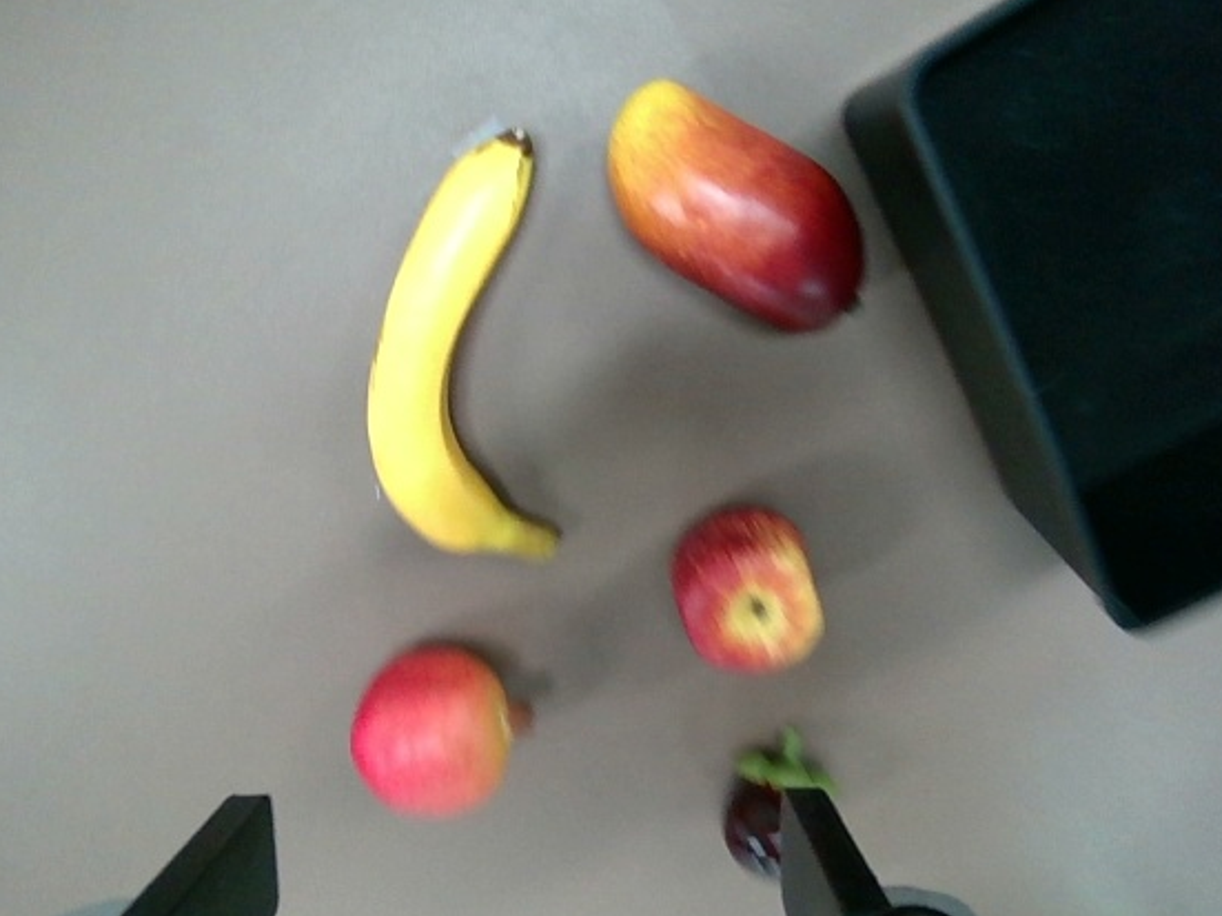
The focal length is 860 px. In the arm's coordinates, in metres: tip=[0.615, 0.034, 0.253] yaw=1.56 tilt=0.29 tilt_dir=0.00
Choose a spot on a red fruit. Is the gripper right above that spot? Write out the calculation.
Red fruit: pixel (435, 728)
Where the gripper would land: (562, 418)
Gap right in the image ≈ -0.060 m
Gap up in the image ≈ -0.126 m
Image right, in the arm's axes = (cos(yaw), sin(yaw)) = (cos(1.56), sin(1.56)) = (0.011, 1.000)
Image up, in the arm's axes = (-sin(yaw), cos(yaw)) = (-1.000, 0.011)
Move = gap right × image right + gap up × image up = -0.060 × (0.011, 1.000) + (-0.126) × (-1.000, 0.011) = (0.125, -0.061) m
New position = tip + move = (0.615, 0.034) + (0.125, -0.061) = (0.740, -0.027) m
Length of the move = √(0.125² + (-0.061)²) = 0.139 m
Lined up (within 0.02 m)? 0.139 ≥ 0.02, so no
